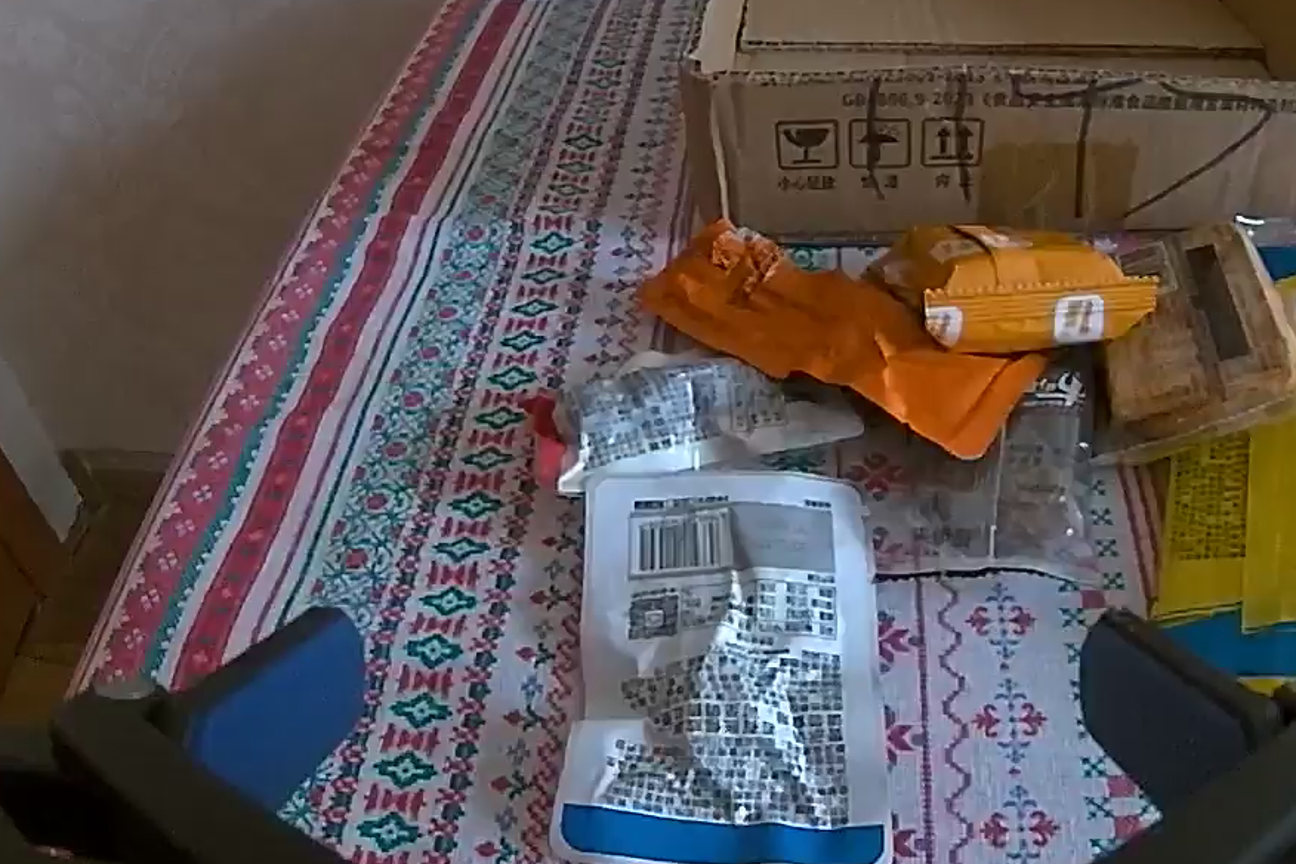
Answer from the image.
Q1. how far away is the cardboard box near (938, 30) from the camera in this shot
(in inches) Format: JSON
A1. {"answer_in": 18.9}

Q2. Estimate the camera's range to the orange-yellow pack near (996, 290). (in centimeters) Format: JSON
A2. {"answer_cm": 30.2}

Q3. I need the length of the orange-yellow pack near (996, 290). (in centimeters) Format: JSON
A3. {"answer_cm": 8.3}

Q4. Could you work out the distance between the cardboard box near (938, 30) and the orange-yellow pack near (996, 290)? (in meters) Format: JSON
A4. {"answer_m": 0.221}

